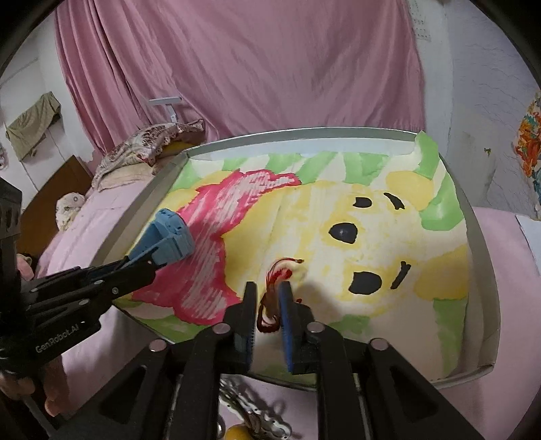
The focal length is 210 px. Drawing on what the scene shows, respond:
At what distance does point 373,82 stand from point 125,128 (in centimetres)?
168.5

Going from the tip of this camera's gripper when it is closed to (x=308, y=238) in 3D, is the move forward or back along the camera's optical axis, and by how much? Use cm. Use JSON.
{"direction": "forward", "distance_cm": 3.3}

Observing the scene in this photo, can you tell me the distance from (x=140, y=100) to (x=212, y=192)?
4.433 feet

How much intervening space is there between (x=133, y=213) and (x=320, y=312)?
0.252 metres

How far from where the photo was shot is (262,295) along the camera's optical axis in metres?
0.140

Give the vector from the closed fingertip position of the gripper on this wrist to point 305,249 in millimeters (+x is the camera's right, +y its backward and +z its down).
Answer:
(28, -26, -26)

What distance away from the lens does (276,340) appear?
0.376 ft

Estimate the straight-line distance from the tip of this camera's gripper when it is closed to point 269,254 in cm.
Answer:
3.9

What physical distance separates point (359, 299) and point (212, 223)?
154mm

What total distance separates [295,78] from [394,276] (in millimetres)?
1056

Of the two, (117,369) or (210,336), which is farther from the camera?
(117,369)

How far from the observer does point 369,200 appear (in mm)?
171

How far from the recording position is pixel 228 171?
0.906 ft

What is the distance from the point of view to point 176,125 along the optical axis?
951 millimetres

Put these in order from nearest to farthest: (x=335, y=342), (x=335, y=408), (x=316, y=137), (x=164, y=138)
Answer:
(x=335, y=408)
(x=335, y=342)
(x=316, y=137)
(x=164, y=138)

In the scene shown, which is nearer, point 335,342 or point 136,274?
point 335,342

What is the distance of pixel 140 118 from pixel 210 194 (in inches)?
53.88

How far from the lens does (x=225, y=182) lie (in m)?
0.255

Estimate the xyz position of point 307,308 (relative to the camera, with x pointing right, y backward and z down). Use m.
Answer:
(0.019, -0.091, 0.034)

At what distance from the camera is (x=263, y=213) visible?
0.642 feet

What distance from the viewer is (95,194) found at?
1.092 m

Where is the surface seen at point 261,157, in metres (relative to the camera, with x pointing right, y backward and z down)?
(-0.009, -0.271, -0.108)

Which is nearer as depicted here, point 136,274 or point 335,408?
point 335,408

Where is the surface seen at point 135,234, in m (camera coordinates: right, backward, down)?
(-0.173, -0.234, -0.002)

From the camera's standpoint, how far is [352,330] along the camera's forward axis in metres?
0.106

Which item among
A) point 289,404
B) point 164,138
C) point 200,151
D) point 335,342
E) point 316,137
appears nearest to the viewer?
point 335,342

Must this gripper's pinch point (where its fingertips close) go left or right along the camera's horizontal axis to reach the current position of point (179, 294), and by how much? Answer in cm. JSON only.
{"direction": "left", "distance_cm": 7.3}
